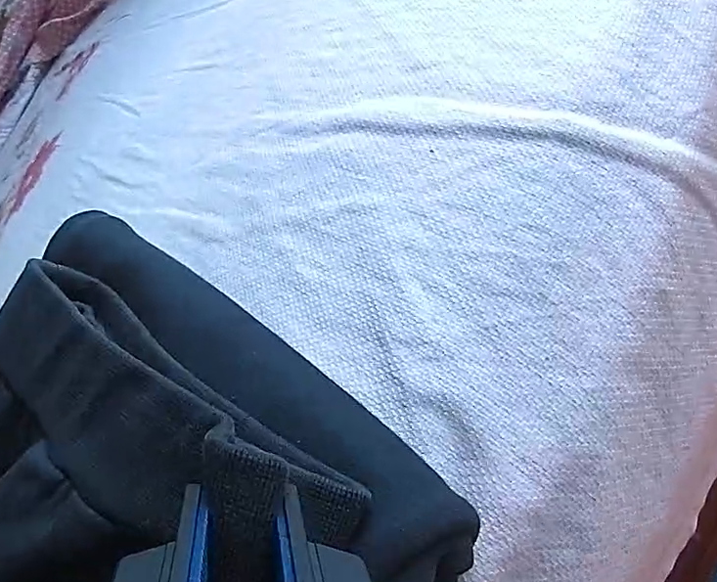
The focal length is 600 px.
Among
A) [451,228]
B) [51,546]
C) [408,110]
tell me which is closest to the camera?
[51,546]

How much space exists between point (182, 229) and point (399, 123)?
0.387ft

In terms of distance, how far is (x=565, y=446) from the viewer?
146mm

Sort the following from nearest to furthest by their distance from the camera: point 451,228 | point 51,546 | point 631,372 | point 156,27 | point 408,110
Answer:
1. point 51,546
2. point 631,372
3. point 451,228
4. point 408,110
5. point 156,27

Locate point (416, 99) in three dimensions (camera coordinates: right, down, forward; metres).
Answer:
(0.023, -0.070, 0.213)

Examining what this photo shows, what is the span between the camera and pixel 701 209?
160 mm

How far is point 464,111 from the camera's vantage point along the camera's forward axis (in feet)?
0.647

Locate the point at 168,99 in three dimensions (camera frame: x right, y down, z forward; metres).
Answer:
(-0.122, -0.131, 0.377)

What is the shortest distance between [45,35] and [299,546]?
1.103 m

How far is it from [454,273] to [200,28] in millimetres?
341

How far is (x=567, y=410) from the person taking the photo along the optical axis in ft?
0.489

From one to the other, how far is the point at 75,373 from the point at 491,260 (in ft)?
0.389

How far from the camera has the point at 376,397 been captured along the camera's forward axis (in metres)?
0.168

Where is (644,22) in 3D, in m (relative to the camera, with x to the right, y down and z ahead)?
(0.101, -0.093, 0.177)

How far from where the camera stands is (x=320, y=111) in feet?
0.809

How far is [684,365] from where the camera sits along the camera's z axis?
155 millimetres

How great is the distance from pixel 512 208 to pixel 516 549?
0.307 ft

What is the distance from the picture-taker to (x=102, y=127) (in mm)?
464

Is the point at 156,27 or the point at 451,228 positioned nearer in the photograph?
the point at 451,228

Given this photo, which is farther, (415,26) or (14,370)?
(415,26)

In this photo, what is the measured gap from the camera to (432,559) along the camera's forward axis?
124 millimetres

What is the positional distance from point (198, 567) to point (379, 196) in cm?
14.3

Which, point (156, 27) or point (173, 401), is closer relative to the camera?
point (173, 401)
